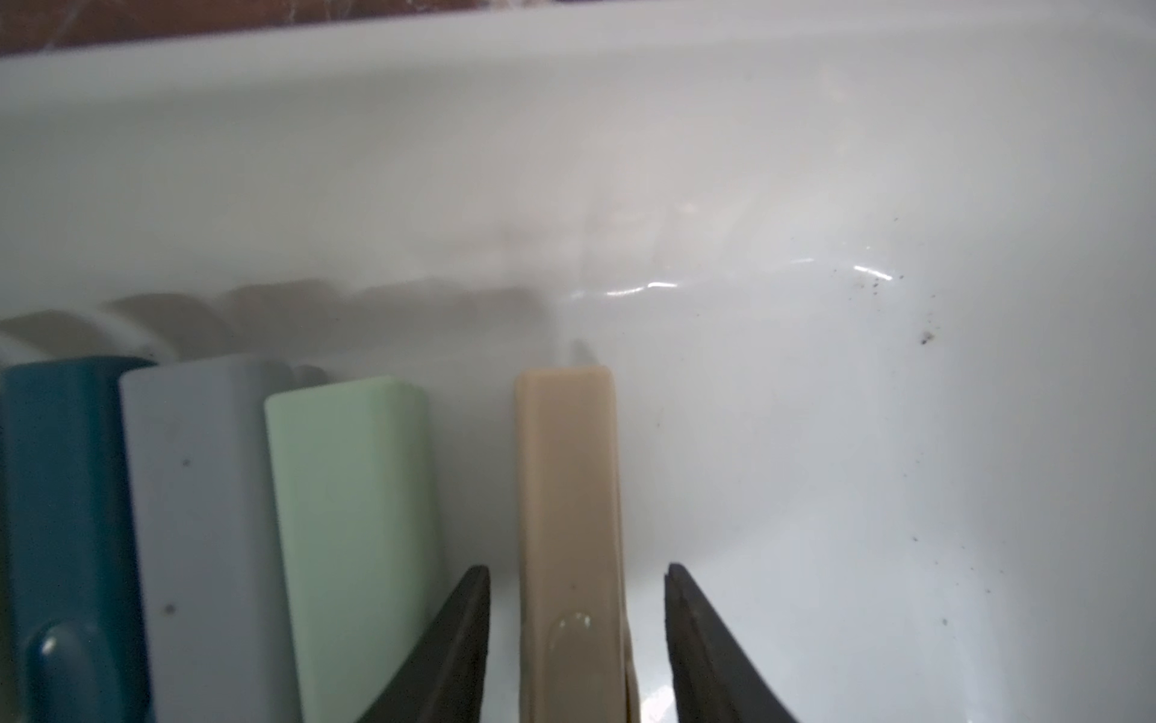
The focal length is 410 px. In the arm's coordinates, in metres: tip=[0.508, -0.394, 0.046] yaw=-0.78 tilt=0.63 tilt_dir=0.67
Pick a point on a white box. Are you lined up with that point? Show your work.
White box: pixel (751, 187)
Going straight down, the gripper lands at: (575, 587)
Offset right in the image ≈ 0.049 m
Offset up in the image ≈ 0.097 m
Image right, in the arm's axes = (cos(yaw), sin(yaw)) = (cos(-0.78), sin(-0.78)) = (0.711, -0.703)
Image up, in the arm's axes = (-sin(yaw), cos(yaw)) = (0.703, 0.711)
Move = offset right * image right + offset up * image up = 0.049 * (0.711, -0.703) + 0.097 * (0.703, 0.711) = (0.103, 0.035) m
Target = tip + move = (0.508, -0.394) + (0.103, 0.035) = (0.611, -0.359) m
Length of the move = sqrt(0.103^2 + 0.035^2) = 0.109 m
Lined up (within 0.02 m)? 0.109 >= 0.02, so no
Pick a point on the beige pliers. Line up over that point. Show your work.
Beige pliers: pixel (571, 487)
Going straight down, the gripper lands at: (575, 587)
Offset right in the image ≈ -0.002 m
Offset up in the image ≈ 0.023 m
Image right, in the arm's axes = (cos(yaw), sin(yaw)) = (cos(-0.78), sin(-0.78)) = (0.711, -0.703)
Image up, in the arm's axes = (-sin(yaw), cos(yaw)) = (0.703, 0.711)
Move = offset right * image right + offset up * image up = -0.002 * (0.711, -0.703) + 0.023 * (0.703, 0.711) = (0.015, 0.018) m
Target = tip + move = (0.508, -0.394) + (0.015, 0.018) = (0.523, -0.376) m
Length of the move = sqrt(0.015^2 + 0.018^2) = 0.023 m
Lined up to begin with (within 0.02 m)? 0.023 >= 0.02, so no
